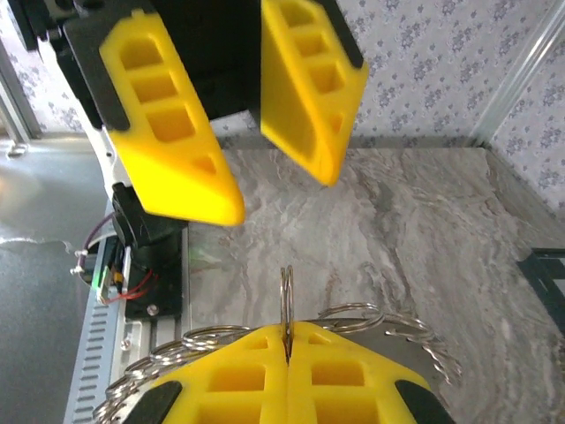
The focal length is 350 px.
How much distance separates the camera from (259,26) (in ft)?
0.388

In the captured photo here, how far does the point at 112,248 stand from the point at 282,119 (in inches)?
18.47

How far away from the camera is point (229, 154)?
0.694m

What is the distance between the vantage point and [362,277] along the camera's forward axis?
532 millimetres

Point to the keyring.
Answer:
(286, 296)

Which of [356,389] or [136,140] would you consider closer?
[356,389]

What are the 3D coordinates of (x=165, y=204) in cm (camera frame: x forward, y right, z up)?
(10.1, -3.5, 0.2)

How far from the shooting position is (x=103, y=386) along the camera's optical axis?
38.6 centimetres

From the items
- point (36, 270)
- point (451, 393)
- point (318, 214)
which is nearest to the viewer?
point (451, 393)

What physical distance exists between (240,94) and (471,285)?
21.03 inches

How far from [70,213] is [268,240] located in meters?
0.317

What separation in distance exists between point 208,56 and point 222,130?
0.613 metres

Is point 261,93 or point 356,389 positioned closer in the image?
point 356,389

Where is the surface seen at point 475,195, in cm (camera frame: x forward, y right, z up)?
(70.9, 39.7, 3.5)

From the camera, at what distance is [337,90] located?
0.110 m

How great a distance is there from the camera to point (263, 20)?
113 millimetres

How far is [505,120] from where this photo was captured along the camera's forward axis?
82.5cm

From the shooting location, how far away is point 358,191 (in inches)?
26.34
